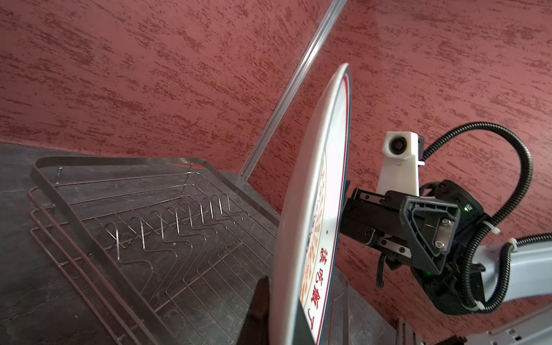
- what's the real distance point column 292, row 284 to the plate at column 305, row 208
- I'd say 22 millimeters.
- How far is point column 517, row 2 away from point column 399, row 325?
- Best guess: 892 millimeters.
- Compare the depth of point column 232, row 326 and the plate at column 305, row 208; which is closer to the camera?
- The plate at column 305, row 208, by the look of it.
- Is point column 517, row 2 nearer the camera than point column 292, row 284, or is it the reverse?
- Point column 292, row 284, it seems.
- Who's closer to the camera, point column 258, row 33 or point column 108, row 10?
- Point column 108, row 10.
